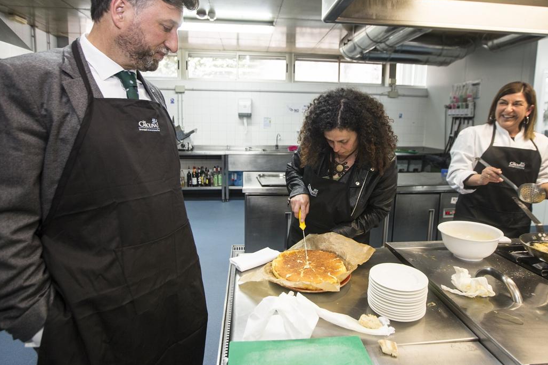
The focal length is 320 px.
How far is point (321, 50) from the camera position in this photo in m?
6.01

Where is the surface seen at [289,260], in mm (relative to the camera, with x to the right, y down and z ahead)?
(67, 308, 1291)

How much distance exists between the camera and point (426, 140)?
6.43 m

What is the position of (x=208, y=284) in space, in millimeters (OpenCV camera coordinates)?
(-590, 927, 3006)

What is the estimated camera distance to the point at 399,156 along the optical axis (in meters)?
5.51

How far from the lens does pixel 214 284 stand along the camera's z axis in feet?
9.89

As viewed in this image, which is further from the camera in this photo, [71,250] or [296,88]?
[296,88]

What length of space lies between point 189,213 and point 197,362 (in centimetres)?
392

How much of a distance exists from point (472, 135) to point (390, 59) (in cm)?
308

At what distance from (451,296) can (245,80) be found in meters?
5.68

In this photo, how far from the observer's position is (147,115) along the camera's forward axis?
40.9 inches

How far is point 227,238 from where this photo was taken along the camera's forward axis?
4.15 metres

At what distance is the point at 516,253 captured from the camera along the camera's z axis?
1.37m

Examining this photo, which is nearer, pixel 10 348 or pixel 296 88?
pixel 10 348

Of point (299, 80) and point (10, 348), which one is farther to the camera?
point (299, 80)

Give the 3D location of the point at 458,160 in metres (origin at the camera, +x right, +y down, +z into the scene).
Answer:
(1.27, -0.15, 2.12)

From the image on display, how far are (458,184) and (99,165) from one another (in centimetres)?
202

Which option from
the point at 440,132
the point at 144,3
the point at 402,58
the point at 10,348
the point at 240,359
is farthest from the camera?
the point at 440,132

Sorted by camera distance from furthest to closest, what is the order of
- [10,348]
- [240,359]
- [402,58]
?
1. [402,58]
2. [10,348]
3. [240,359]

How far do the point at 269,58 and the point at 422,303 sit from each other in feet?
19.9

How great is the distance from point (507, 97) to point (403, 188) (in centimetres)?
143

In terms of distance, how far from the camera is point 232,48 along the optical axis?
5.90 meters

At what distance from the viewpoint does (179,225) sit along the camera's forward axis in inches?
45.3
